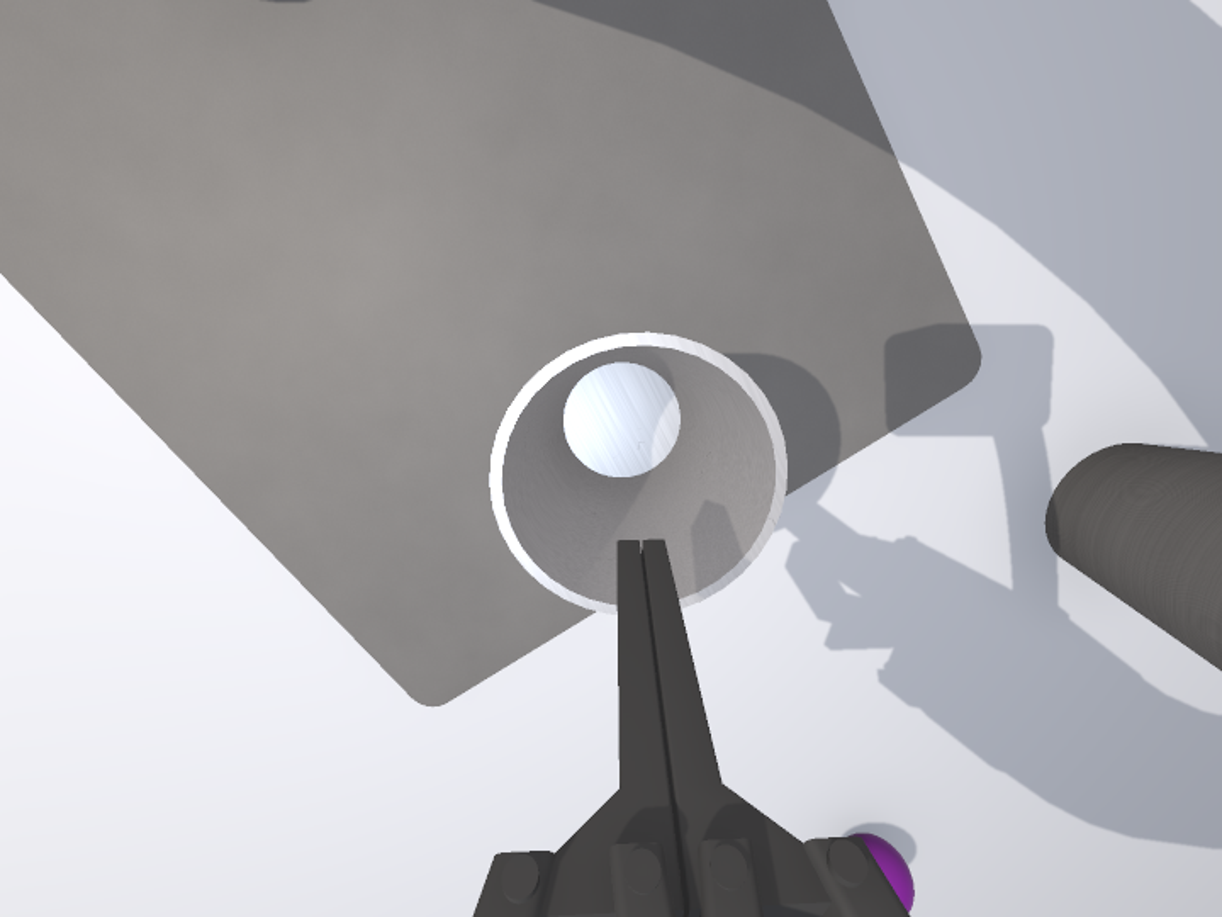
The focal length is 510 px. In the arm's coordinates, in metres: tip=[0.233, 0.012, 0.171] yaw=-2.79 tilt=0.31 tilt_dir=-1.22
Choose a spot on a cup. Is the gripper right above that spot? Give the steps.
Cup: at (639, 467)
Spot straight below the gripper: (619, 451)
Offset right in the picture: about 0.008 m
Offset up in the picture: about -0.007 m
Picture right, in the arm's axes = (cos(yaw), sin(yaw)) = (cos(-2.79), sin(-2.79)) = (-0.939, -0.344)
Picture up, in the arm's axes = (-sin(yaw), cos(yaw)) = (0.344, -0.939)
Move = offset right * picture right + offset up * picture up = 0.008 * (-0.939, -0.344) + (-0.007) * (0.344, -0.939) = (-0.010, 0.004) m
Goal = tip + move = (0.233, 0.012) + (-0.010, 0.004) = (0.223, 0.016) m
Length of the move = sqrt((-0.010)^2 + 0.004^2) = 0.011 m
Lined up (within 0.02 m)? 0.011 < 0.02, so yes
